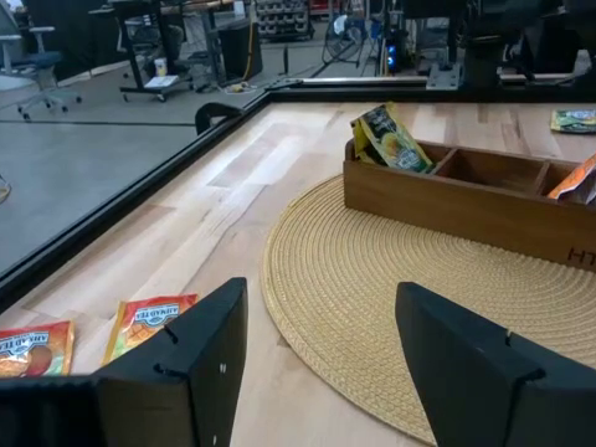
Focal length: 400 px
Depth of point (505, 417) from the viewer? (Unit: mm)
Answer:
around 64 mm
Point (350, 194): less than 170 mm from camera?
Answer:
no
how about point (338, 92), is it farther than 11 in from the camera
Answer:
yes
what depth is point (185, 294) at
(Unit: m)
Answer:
around 0.301 m
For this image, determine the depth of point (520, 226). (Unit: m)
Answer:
around 0.301 m
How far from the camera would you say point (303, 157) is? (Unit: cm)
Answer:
around 50.3 cm
